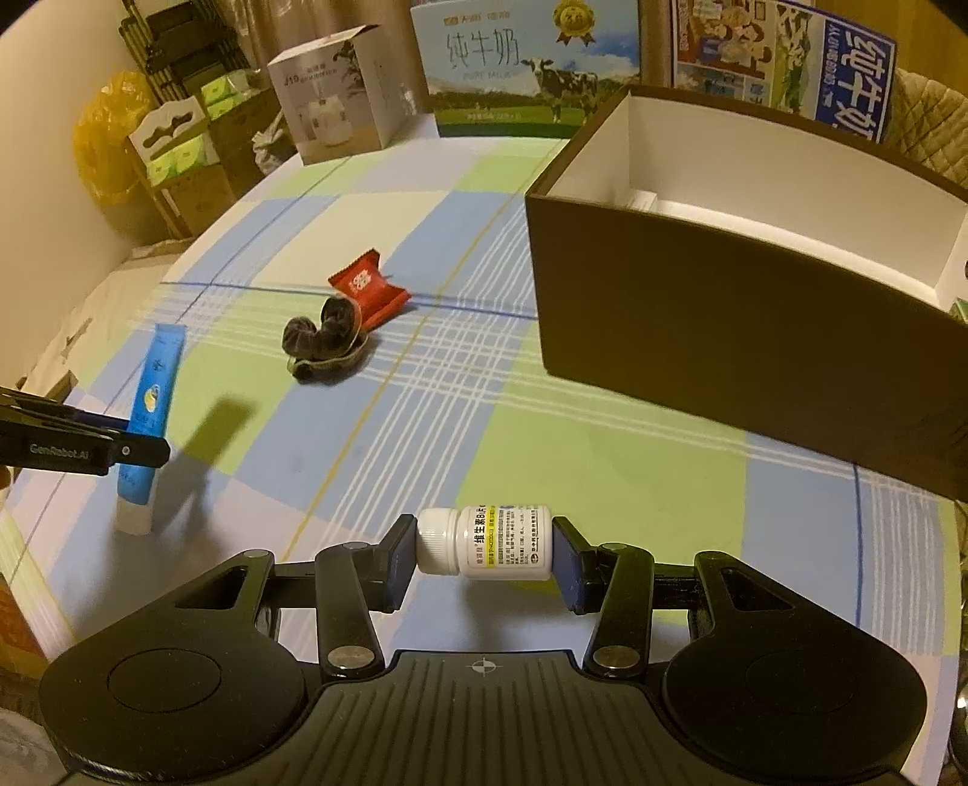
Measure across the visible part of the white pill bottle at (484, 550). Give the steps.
True size ≈ 2.3 cm
Edges: (484, 505), (484, 578)
Size in pixels = 578 - 505 = 73 px
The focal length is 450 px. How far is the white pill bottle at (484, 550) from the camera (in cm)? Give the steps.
Depth = focal length · true size / size in pixels = 450 · 2.3 / 73 = 14.2 cm
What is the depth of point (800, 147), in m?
0.25
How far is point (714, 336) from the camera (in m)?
0.19
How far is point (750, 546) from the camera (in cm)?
18.8
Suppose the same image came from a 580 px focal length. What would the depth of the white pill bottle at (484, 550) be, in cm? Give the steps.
Depth = focal length · true size / size in pixels = 580 · 2.3 / 73 = 18.3 cm
